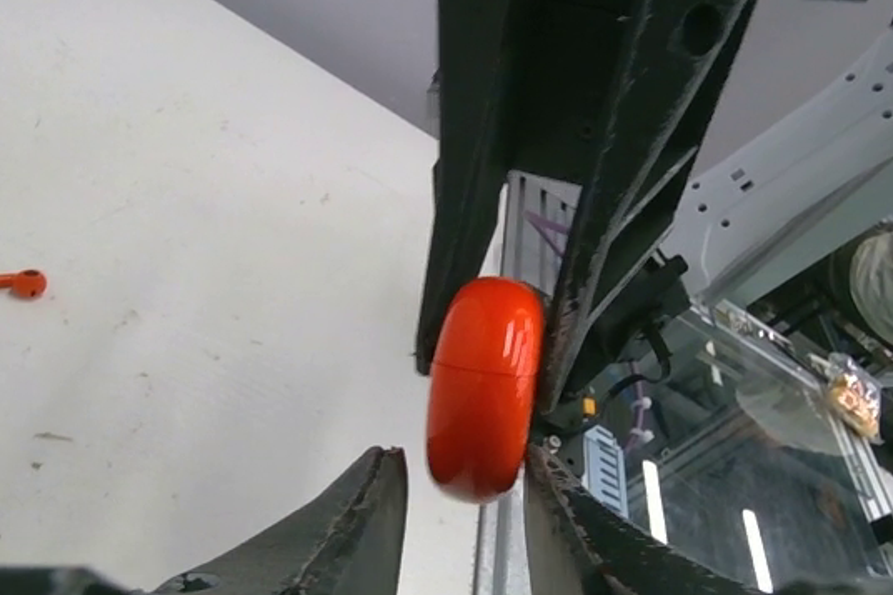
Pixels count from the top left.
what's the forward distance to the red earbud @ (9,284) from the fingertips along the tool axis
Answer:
6.6 inches
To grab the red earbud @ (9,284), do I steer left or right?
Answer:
left
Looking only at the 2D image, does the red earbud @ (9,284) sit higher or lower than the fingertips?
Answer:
higher
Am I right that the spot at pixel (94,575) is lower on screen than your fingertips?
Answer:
yes
